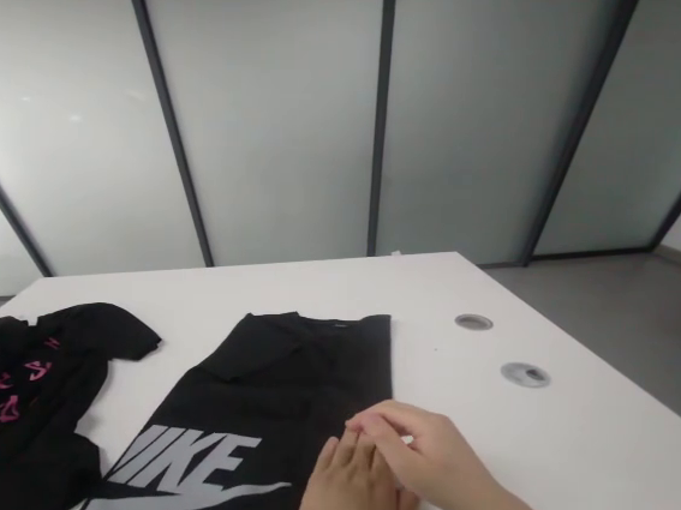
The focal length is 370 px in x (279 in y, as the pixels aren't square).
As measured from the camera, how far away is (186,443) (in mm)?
442

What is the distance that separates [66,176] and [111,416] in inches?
75.36

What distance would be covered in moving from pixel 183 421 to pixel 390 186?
1.99 meters

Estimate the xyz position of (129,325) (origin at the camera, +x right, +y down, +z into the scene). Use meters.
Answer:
(-0.437, 0.193, 0.706)

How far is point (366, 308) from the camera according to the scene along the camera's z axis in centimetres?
80.9

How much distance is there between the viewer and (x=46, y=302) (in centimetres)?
79.7

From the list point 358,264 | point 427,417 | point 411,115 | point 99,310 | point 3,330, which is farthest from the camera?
point 411,115

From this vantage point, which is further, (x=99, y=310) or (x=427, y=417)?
(x=99, y=310)

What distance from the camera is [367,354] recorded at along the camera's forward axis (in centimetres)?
63.1

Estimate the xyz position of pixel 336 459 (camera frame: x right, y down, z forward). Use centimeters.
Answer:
(-0.4, 32.2, 41.0)

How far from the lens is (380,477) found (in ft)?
1.23

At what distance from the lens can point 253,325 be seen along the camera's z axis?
718 millimetres

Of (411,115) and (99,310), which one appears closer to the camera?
(99,310)

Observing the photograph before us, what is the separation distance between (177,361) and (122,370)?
97 millimetres

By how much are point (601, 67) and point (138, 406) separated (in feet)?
8.63

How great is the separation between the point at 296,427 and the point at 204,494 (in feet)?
0.50

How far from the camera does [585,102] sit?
2202mm

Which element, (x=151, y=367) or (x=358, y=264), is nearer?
(x=151, y=367)

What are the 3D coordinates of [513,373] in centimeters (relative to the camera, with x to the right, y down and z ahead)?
(27.4, 25.3, 61.5)

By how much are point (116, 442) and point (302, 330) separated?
376 millimetres

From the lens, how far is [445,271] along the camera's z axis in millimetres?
1009

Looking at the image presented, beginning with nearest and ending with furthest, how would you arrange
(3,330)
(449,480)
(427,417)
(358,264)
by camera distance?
(449,480) < (427,417) < (3,330) < (358,264)

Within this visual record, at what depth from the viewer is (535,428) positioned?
1.604 feet
